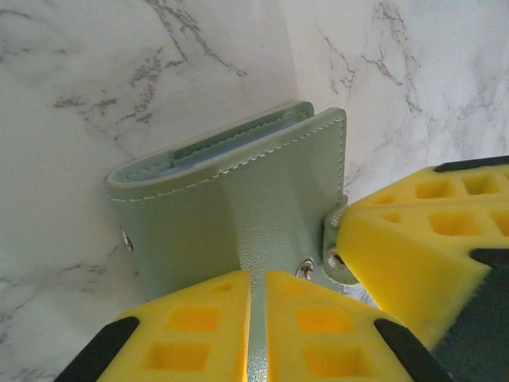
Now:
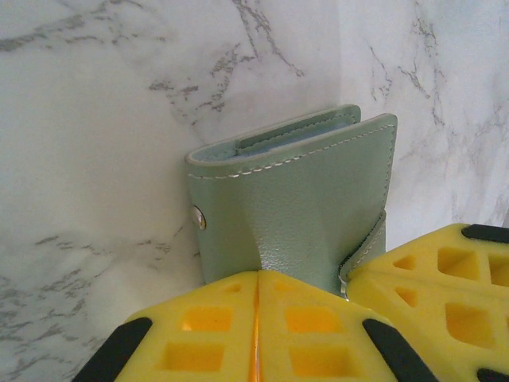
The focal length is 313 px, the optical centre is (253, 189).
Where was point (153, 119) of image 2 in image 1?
[65, 139]
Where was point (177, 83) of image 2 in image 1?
[89, 98]
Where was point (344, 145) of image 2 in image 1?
[287, 150]
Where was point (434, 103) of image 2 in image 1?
[408, 90]
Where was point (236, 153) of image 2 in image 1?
[171, 165]
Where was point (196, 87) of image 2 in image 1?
[114, 100]
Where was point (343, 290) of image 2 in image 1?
hidden
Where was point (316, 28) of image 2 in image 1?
[256, 23]
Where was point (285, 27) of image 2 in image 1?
[218, 25]
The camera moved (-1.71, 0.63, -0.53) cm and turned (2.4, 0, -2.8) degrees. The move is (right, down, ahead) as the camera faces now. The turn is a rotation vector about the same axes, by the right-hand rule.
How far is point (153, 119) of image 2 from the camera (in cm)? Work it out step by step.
In image 1: (65, 139)
Lens distortion: small
With the camera's turn undone = (65, 139) rotated by (-2.4, 0, 2.8) degrees = (69, 143)
Parallax in x = 69 - 153 = -84 px
Pixels from centre = 69 - 253 = -184 px
Depth = (focal length * move right - pixels from centre * move ahead) / parallax = (313 * (-1.71) - (-184) * (-0.53)) / (-84) = (-535.23 - 97.52) / (-84) = -632.75 / (-84) = 7.5 cm
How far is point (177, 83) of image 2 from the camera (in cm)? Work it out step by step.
In image 1: (89, 98)
Lens distortion: small
With the camera's turn undone = (89, 98) rotated by (-2.4, 0, 2.8) degrees = (95, 104)
Parallax in x = 95 - 177 = -82 px
Pixels from centre = 95 - 253 = -158 px
Depth = (focal length * move right - pixels from centre * move ahead) / parallax = (313 * (-1.71) - (-158) * (-0.53)) / (-82) = (-535.23 - 83.74) / (-82) = -618.97 / (-82) = 7.5 cm
